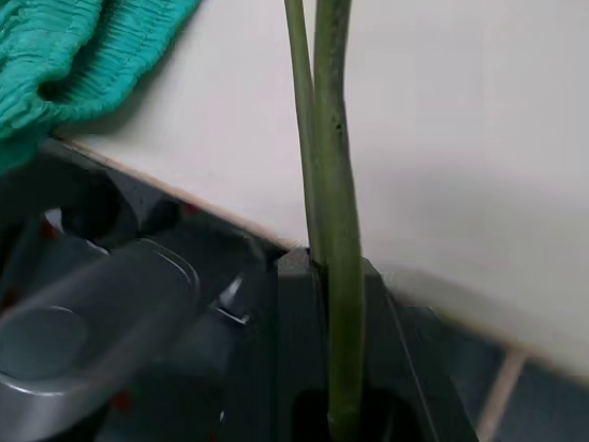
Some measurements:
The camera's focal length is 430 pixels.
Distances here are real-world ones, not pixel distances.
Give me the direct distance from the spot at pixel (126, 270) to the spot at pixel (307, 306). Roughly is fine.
31 centimeters.
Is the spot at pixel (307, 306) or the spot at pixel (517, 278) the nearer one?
The spot at pixel (307, 306).
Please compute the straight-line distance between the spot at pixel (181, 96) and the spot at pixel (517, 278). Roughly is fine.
12 centimeters.
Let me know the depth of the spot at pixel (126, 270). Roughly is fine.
34 centimeters.
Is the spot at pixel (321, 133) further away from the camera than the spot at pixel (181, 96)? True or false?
False.
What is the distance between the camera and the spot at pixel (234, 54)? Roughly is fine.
14 centimeters.
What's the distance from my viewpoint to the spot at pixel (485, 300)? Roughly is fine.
12 centimeters.
